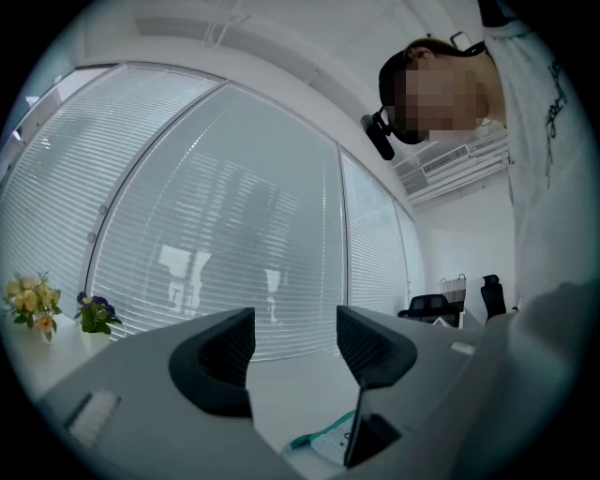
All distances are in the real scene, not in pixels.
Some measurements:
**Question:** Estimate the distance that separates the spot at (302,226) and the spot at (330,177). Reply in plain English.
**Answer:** A string stretched from the spot at (302,226) to the spot at (330,177) would measure 49.8 cm.

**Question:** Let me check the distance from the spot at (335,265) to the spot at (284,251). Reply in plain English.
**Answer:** The estimated distance from the spot at (284,251) to the spot at (335,265) is 30.7 cm.

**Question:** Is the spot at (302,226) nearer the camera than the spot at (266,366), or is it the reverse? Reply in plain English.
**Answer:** Of the spot at (302,226) and the spot at (266,366), the shallower in depth is the spot at (266,366).

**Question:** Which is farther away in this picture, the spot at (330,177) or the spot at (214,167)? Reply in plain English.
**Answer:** For the spot at (330,177) versus the spot at (214,167), the deeper object is the spot at (330,177).

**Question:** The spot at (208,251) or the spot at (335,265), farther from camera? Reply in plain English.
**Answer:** From the camera's viewpoint, the farther of the spot at (208,251) and the spot at (335,265) is the spot at (335,265).

